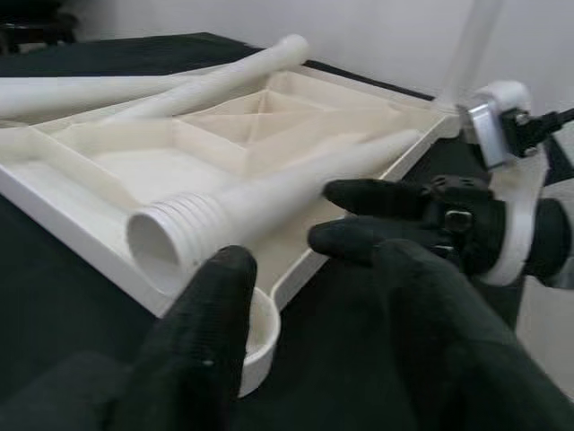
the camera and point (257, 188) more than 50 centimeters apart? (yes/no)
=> No
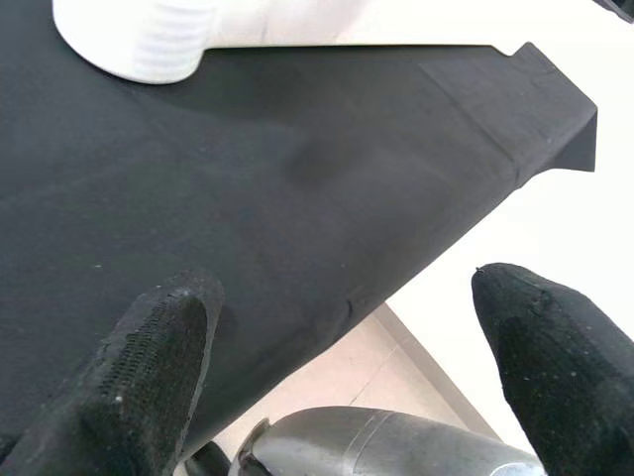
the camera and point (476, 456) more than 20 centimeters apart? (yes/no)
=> Yes
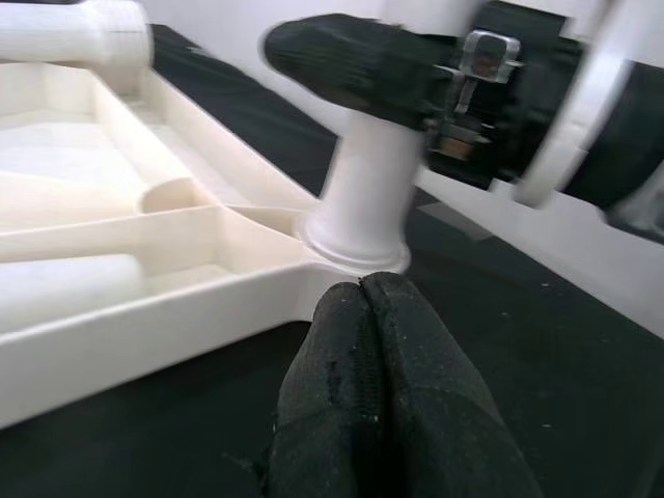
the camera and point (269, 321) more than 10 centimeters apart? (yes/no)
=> Yes
